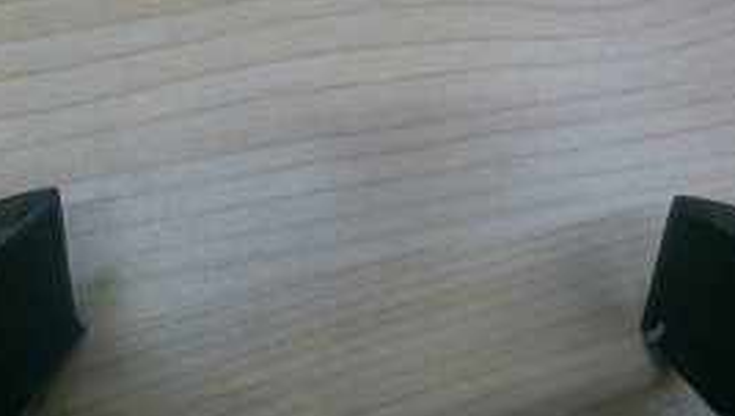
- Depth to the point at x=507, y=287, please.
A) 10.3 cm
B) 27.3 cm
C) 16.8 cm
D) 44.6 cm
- A) 10.3 cm
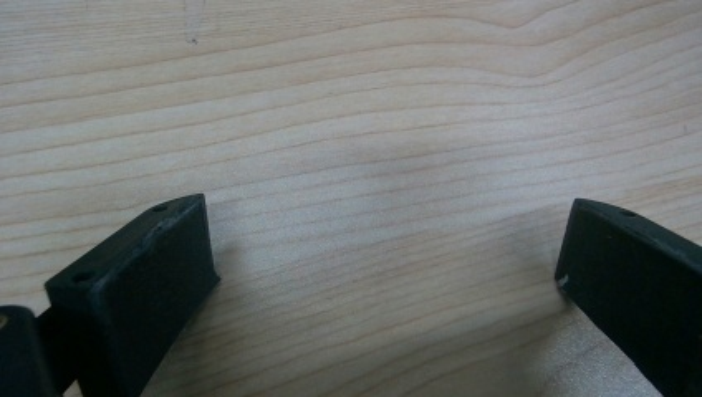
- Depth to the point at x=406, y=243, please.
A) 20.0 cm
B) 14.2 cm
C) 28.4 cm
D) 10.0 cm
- D) 10.0 cm
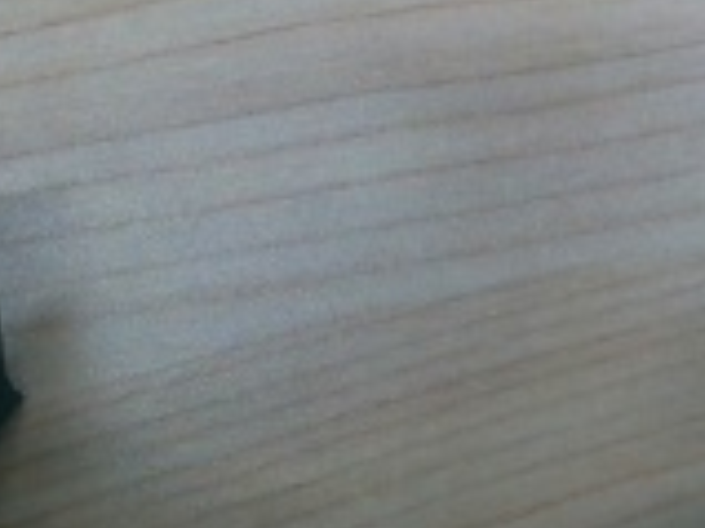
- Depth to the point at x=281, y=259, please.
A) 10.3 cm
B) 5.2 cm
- A) 10.3 cm
